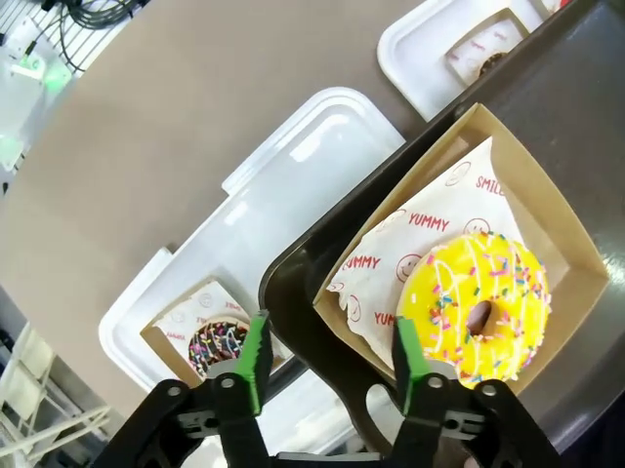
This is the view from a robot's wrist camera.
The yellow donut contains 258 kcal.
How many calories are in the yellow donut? The yellow donut contains 258 kcal.
Say whether the donut @ [476, 303] is located less than 5 in from the camera that shot this. (Y/N) N.
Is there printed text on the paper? Yes, the paper has red words printed on it.
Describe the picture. A gripper with green-tipped fingers is above a yellow frosted donut in a cardboard tray on a dark pan, with other donuts in white containers nearby.
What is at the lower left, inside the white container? A chocolate donut with sprinkles
